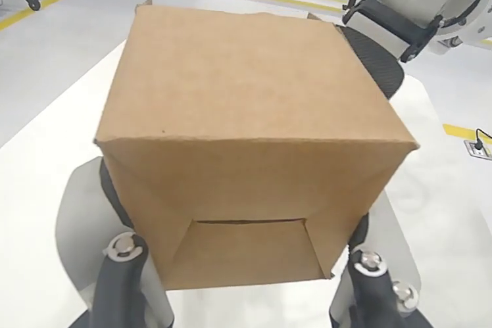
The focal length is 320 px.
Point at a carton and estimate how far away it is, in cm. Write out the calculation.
Position in the image: (247, 144)
Endpoints: (96, 142), (398, 164)
Size in the image = √((398 - 96)² + (164 - 142)²) = 303 px
Physical size ≈ 7.8 cm
Distance = focal length · physical size / size in the image = 320 · 7.8 / 303 = 8.2 cm
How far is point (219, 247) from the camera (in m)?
0.11
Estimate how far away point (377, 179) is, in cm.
9.2
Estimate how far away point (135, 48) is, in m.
0.10
